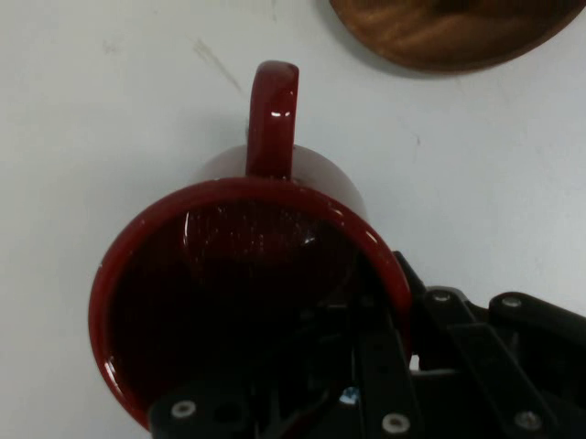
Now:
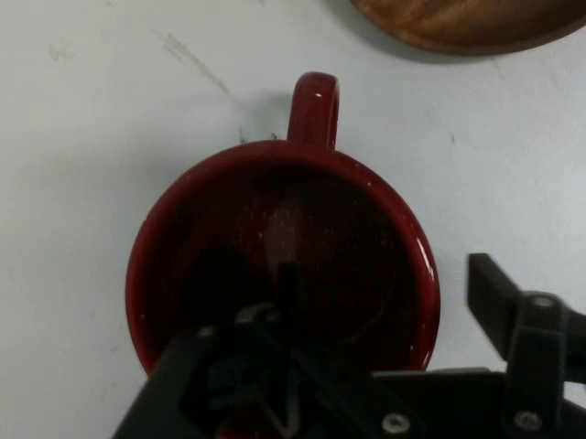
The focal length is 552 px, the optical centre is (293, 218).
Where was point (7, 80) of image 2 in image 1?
[67, 66]
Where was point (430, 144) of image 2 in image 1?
[399, 143]
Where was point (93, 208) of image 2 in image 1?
[123, 173]
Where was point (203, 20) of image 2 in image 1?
[225, 30]
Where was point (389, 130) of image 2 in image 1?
[366, 128]
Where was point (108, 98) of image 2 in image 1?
[144, 86]
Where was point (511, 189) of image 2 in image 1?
[464, 186]
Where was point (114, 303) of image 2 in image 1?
hidden
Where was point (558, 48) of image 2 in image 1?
[510, 71]
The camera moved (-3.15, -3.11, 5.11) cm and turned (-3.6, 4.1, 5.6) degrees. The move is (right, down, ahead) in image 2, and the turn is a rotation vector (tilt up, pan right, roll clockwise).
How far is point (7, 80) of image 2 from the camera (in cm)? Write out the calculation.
Same point in image 1: (67, 66)
Lens distortion: small
With the camera's turn undone = (67, 66) rotated by (3.6, -4.1, -5.6) degrees = (-2, 48)
Disparity in y = 48 - 80 = -32 px
Pixels from centre = 48 - 218 = -170 px
Depth = (focal length * move down - pixels from centre * move ahead) / disparity = (552 * (-3.11) - (-170) * 5.11) / (-32) = (-1716.72 - (-868.7)) / (-32) = -848.02 / (-32) = 26.5 cm
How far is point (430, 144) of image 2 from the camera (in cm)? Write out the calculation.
Same point in image 1: (399, 143)
Lens distortion: small
With the camera's turn undone = (399, 143) rotated by (3.6, -4.1, -5.6) degrees = (350, 100)
Disparity in x = 350 - 430 = -80 px
Pixels from centre = 350 - 293 = 57 px
Depth = (focal length * move right - pixels from centre * move ahead) / disparity = (552 * (-3.15) - 57 * 5.11) / (-80) = (-1738.8 - 291.27) / (-80) = -2030.07 / (-80) = 25.4 cm
